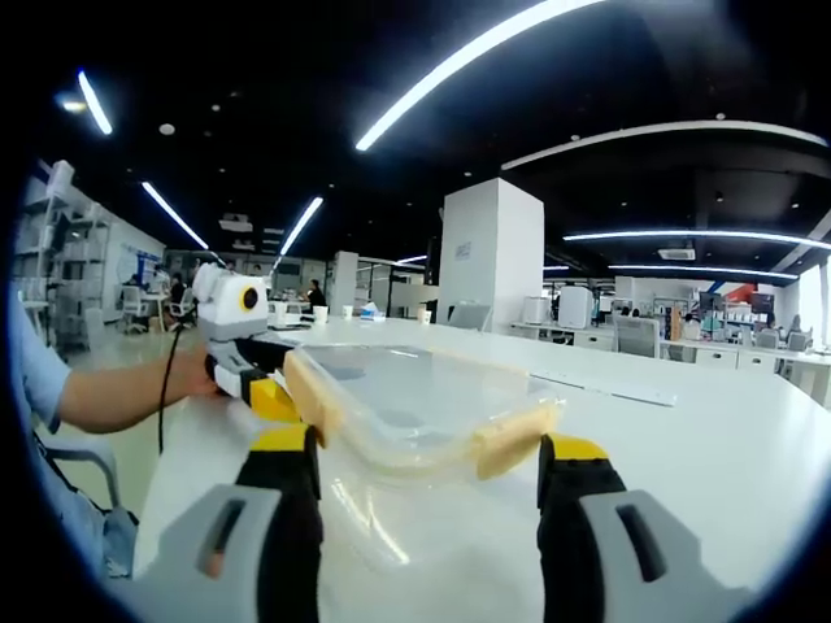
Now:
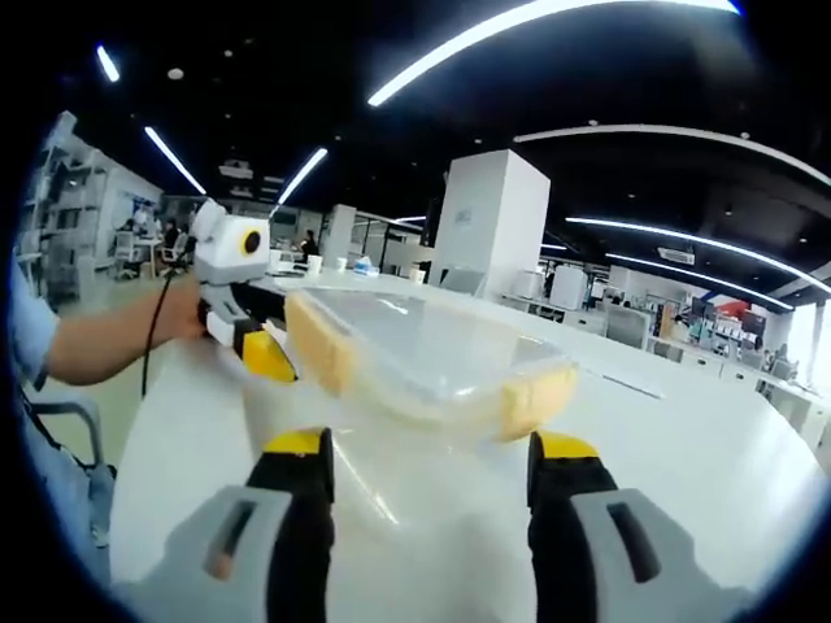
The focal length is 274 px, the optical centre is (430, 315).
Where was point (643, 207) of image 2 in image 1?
[637, 212]
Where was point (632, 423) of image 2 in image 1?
[643, 438]
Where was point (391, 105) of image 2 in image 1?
[379, 148]
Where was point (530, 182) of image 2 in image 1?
[523, 207]
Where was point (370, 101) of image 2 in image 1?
[358, 146]
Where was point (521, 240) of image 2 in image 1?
[522, 267]
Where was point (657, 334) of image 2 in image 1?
[669, 337]
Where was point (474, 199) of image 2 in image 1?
[471, 232]
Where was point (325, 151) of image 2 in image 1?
[320, 199]
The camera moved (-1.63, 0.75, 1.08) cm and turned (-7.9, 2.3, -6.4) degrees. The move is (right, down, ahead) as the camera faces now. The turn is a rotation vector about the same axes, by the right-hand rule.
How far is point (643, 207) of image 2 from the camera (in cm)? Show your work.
In image 1: (637, 212)
Lens distortion: too large to triangulate
Estimated depth ≈ 314.6 cm
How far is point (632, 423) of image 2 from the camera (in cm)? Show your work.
In image 1: (643, 438)
Lens distortion: too large to triangulate
Estimated depth ≈ 22.8 cm
